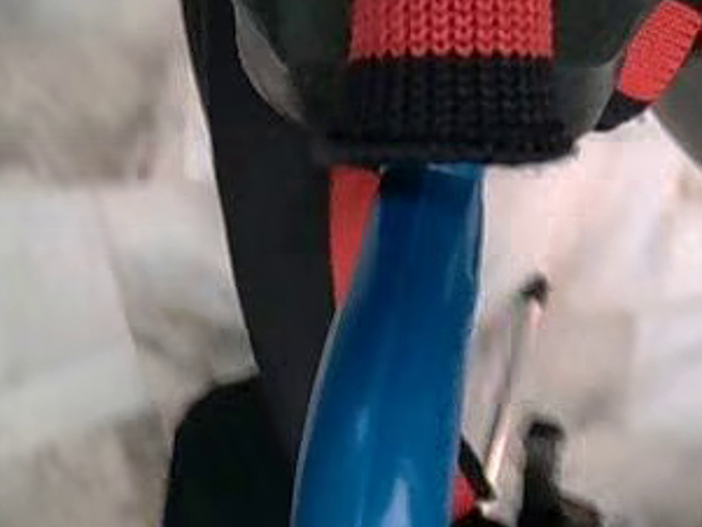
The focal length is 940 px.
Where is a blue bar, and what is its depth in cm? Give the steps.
Pixel: (371, 514)
Opposite edges: (301, 463), (452, 481)
Span in pixels = √((452 − 301)² + (481 − 463)²) = 152 px
Real span ≈ 1.3 cm
Distance = focal length × real span ÷ span in pixels = 940 × 1.3 ÷ 152 = 8.0 cm
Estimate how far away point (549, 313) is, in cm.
122.6
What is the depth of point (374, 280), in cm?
8.1
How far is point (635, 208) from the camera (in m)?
1.146
